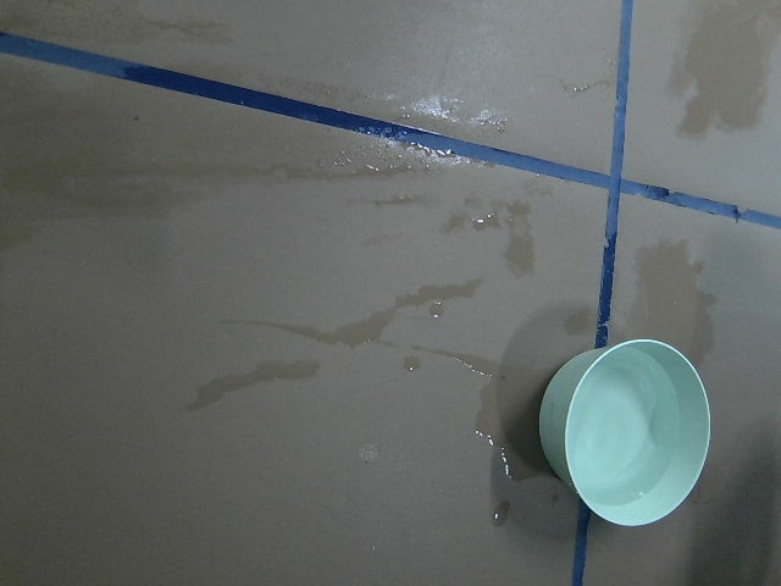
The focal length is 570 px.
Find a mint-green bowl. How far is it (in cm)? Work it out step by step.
Position in the image: (625, 414)
Opposite edges: (567, 362), (692, 487)
Size in the image = √((692 − 567)² + (487 − 362)²) = 177 px
Physical size ≈ 12.1 cm
Depth = focal length × physical size / size in the image = 570 × 12.1 / 177 = 39.0 cm
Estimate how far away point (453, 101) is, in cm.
36.7
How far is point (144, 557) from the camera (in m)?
0.301
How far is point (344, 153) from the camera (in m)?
0.341
